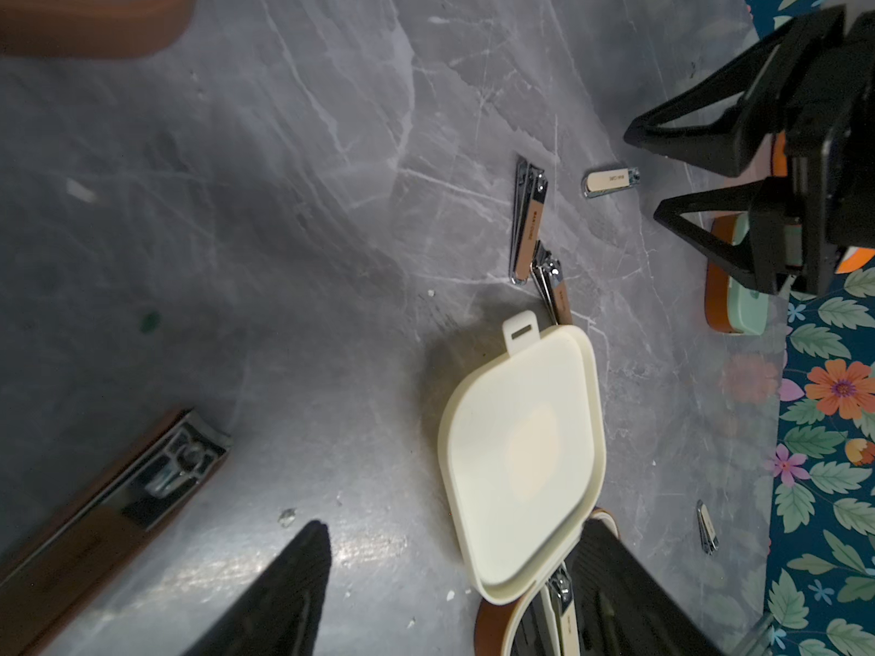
Along the gripper's own axes, the brown-handled clipper at (x=97, y=511) is offset from the fingertips by 3.4 in left, 0.6 in up and 0.2 in back.
The side offset from the fingertips to the cream lid at (x=522, y=449) works out to 1.2 in right.
Straight-line range from the fingertips to the small clipper at (x=707, y=528): 15.9 in.
Ignoring sideways offset, the cream lid at (x=522, y=449) is ahead of the fingertips along the gripper's pointing direction by 3.2 in.
